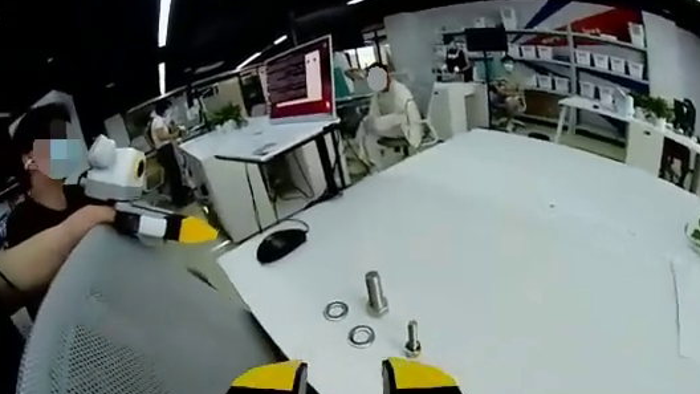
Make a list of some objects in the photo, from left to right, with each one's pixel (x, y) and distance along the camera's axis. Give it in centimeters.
white desk: [220, 162], 194.7 cm
green potted plant: [230, 113], 293.2 cm
black computer mouse: [280, 243], 54.6 cm
computer monitor: [300, 81], 75.1 cm
metal washer: [334, 311], 40.0 cm
metal washer: [359, 336], 35.3 cm
metal bolt: [377, 303], 36.5 cm
metal bolt: [412, 345], 30.2 cm
white desk: [455, 108], 323.0 cm

